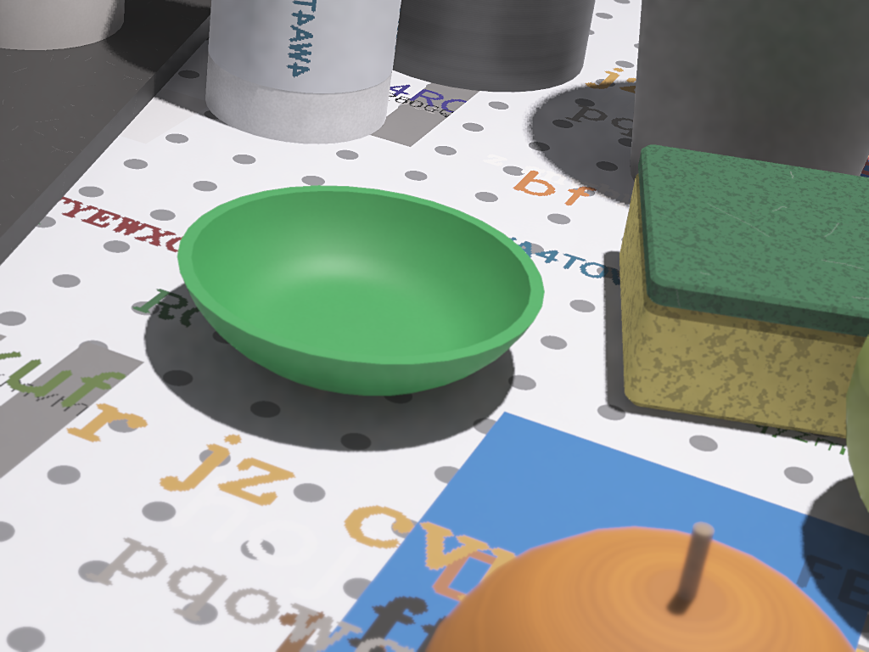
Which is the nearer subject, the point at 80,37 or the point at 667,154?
the point at 667,154

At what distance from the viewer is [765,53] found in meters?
0.413

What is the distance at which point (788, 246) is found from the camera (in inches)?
14.38

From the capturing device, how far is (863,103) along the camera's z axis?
16.76 inches

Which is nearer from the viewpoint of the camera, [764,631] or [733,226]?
[764,631]

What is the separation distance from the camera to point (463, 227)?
382 millimetres

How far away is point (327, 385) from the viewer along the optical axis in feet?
1.093

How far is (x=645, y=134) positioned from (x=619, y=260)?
0.048m

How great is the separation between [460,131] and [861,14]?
0.402ft

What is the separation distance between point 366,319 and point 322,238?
0.089 feet

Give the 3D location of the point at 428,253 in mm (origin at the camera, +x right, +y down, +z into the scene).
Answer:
(-1, -17, 385)

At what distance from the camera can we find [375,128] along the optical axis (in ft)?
1.539

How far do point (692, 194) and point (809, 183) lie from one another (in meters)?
0.034

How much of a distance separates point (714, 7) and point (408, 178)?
9.2 centimetres

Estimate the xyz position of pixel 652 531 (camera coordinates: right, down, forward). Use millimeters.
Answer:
(29, 28, 224)

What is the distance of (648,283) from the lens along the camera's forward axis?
1.139 feet

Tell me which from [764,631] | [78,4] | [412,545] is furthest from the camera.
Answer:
[78,4]

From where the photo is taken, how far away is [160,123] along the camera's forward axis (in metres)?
0.455

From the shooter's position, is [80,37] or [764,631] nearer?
[764,631]

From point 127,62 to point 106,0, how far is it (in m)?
0.022

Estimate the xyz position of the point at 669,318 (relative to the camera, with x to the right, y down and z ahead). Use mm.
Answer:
(49, -2, 347)

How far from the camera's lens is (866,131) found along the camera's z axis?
435 mm

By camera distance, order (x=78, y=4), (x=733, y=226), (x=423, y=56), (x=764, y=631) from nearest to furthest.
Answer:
(x=764, y=631) → (x=733, y=226) → (x=78, y=4) → (x=423, y=56)
